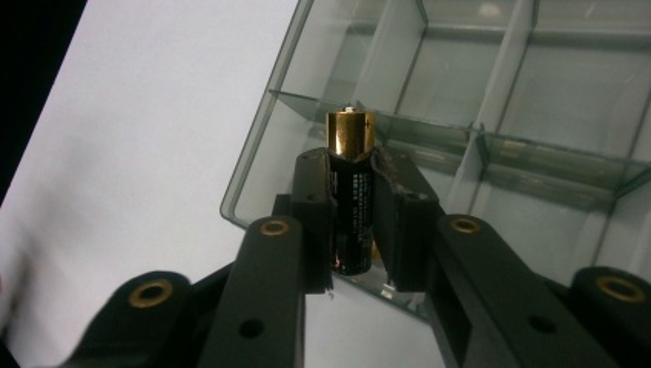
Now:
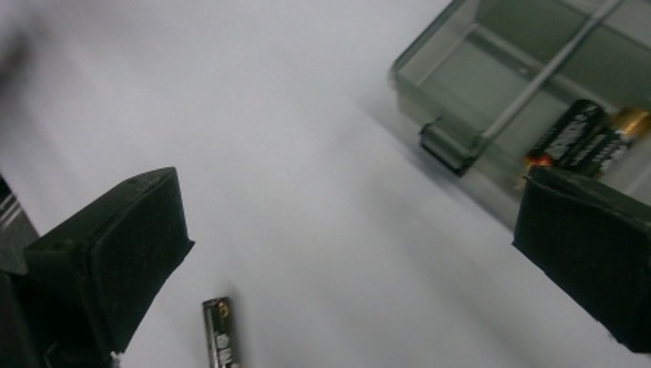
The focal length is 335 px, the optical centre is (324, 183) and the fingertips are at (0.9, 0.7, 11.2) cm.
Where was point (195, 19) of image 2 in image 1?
[124, 199]
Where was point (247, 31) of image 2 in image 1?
[159, 196]
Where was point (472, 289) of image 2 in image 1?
out of view
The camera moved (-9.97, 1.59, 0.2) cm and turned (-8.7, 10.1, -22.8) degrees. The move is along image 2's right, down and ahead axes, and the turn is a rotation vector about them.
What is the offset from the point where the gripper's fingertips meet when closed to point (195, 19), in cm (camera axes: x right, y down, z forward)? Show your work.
In image 1: (124, 199)
Lens distortion: small
Corrected for the turn = (124, 199) rotated by (8.7, -10.1, 22.8) degrees = (51, 43)
Parallax in x = 51 - 195 = -144 px
Pixels from centre = 51 - 324 = -273 px
Depth = (focal length * move right - pixels from centre * move ahead) / parallax = (335 * (-9.97) - (-273) * 0.2) / (-144) = (-3339.95 - (-54.6)) / (-144) = -3285.35 / (-144) = 22.8 cm
Right of the camera: about -8.9 cm
Down from the camera: about -11.3 cm
From the fingertips = (right, down, depth) - fingertips = (-8.9, -11.3, 22.8) - (0.9, 0.7, 11.2) = (-9.8, -12.0, 11.6) cm
Between the fingers? no
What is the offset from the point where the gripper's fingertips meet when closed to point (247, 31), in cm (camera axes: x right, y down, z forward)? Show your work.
In image 1: (159, 196)
Lens distortion: small
Corrected for the turn = (159, 196) rotated by (8.7, -10.1, 22.8) degrees = (94, 58)
Parallax in x = 94 - 247 = -153 px
Pixels from centre = 94 - 324 = -230 px
Depth = (focal length * move right - pixels from centre * move ahead) / parallax = (335 * (-9.97) - (-230) * 0.2) / (-153) = (-3339.95 - (-46)) / (-153) = -3293.95 / (-153) = 21.5 cm
Right of the camera: about -5.0 cm
Down from the camera: about -9.9 cm
From the fingertips = (right, down, depth) - fingertips = (-5.0, -9.9, 21.5) - (0.9, 0.7, 11.2) = (-5.9, -10.6, 10.3) cm
Between the fingers? no
